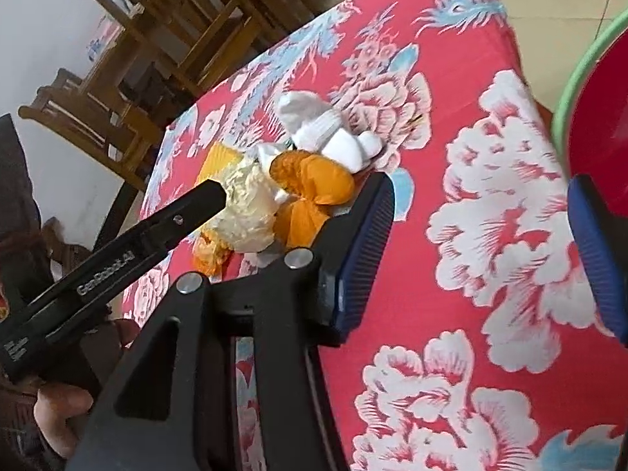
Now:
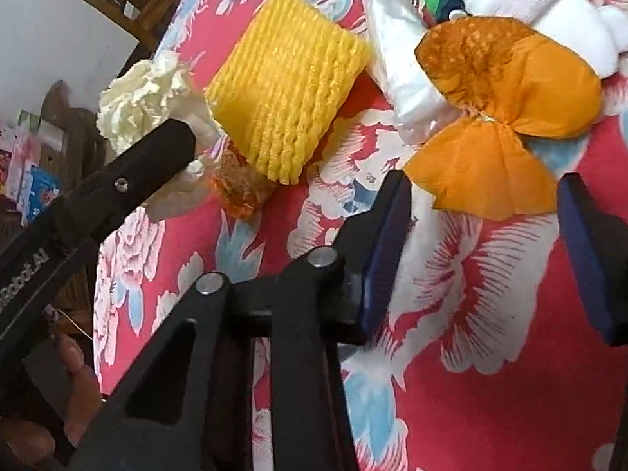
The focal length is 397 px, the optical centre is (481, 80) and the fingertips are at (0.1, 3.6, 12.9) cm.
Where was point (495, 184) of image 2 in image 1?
[308, 229]
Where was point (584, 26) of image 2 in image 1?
[344, 147]
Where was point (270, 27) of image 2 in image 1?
[214, 166]
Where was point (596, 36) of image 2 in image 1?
[350, 151]
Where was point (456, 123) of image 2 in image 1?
[292, 203]
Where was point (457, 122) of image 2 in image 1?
[293, 203]
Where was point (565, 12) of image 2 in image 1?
[335, 141]
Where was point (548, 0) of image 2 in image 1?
[326, 136]
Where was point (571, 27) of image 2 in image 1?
[338, 149]
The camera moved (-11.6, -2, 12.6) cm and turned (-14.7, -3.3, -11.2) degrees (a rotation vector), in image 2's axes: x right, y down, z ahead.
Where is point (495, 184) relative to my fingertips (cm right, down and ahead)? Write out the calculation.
Match in image 1: (308, 229)
Lens distortion: too large to triangulate
Depth ~ 12.6 cm
Right of the camera = (x - centre x) * depth / focal length = (495 - 481) * 12.6 / 397 = 0.4 cm
Down from the camera = (y - centre y) * depth / focal length = (184 - 80) * 12.6 / 397 = 3.3 cm
From the fingertips = (right, down, depth) - fingertips = (0.4, 3.3, 12.6) - (0.1, 3.6, 12.9) = (0.3, -0.3, -0.3) cm
Between the fingers? yes
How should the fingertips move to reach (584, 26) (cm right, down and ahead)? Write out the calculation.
Match in image 1: (344, 147)
Lens distortion: too large to triangulate
Depth ~ 13.7 cm
Right of the camera ~ 3.7 cm
Down from the camera ~ -1.9 cm
From the fingertips = (right, down, depth) - fingertips = (3.7, -1.9, 13.7) - (0.1, 3.6, 12.9) = (3.6, -5.5, 0.8) cm
Between the fingers? no
